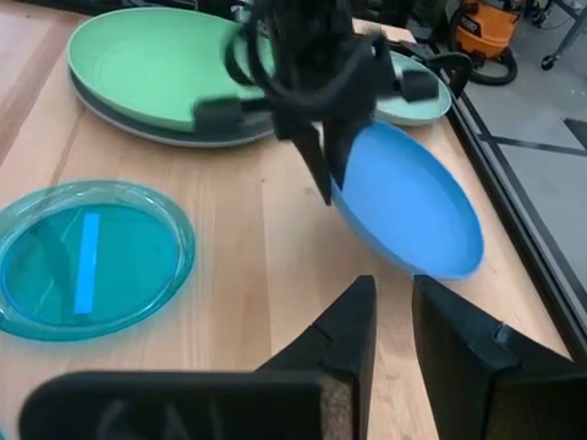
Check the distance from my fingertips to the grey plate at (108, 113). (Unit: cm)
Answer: 41.2 cm
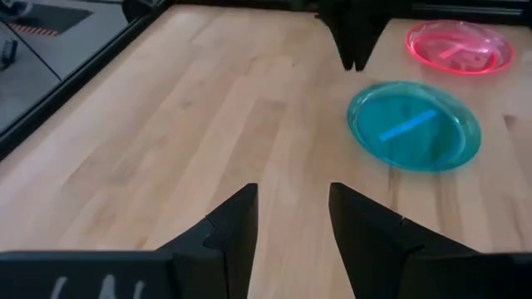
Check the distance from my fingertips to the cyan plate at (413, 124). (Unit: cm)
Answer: 30.5 cm
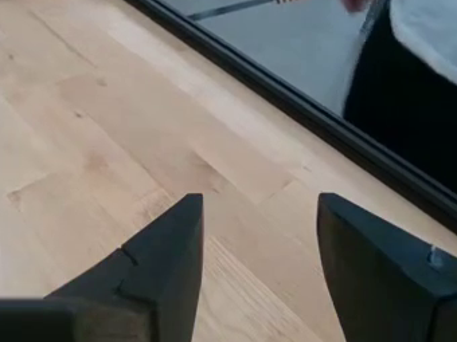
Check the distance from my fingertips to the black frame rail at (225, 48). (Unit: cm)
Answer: 38.0 cm
